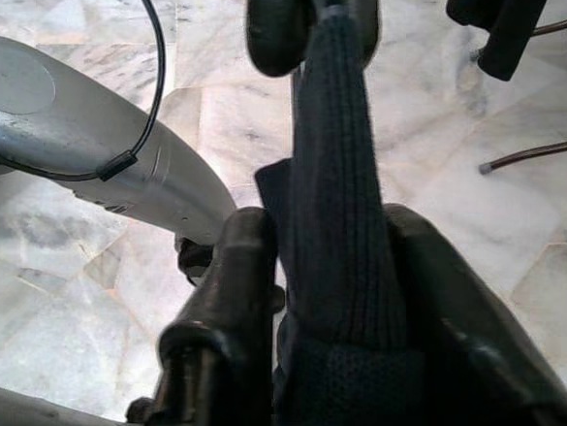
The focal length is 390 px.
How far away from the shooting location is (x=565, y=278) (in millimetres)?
854

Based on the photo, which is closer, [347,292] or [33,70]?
[347,292]

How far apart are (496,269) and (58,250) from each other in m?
1.01

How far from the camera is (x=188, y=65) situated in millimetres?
1152

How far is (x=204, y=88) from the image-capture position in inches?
43.34

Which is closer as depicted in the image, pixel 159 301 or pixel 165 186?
pixel 165 186

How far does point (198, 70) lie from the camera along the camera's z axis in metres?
1.14

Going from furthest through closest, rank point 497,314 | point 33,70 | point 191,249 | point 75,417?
point 191,249 → point 75,417 → point 33,70 → point 497,314

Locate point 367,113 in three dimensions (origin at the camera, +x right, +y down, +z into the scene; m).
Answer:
(0.013, -0.016, 0.061)

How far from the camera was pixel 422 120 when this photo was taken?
40.47 inches

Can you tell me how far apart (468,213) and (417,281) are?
948mm

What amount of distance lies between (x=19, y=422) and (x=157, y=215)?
183mm

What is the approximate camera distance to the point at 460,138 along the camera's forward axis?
99.5 cm

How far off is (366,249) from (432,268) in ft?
0.05

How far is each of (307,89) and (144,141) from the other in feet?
0.86

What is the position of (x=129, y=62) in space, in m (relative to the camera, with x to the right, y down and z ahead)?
(-0.461, -0.449, 1.161)

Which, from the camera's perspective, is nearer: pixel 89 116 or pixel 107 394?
pixel 89 116

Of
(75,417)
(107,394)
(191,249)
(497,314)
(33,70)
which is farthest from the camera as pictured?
(107,394)

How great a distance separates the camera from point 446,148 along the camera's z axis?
98.6cm

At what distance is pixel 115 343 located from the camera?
84.2cm

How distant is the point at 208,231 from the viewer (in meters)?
0.41

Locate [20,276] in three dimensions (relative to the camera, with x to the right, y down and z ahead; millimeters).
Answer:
(-613, 147, 909)

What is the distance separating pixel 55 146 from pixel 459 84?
42.19 inches
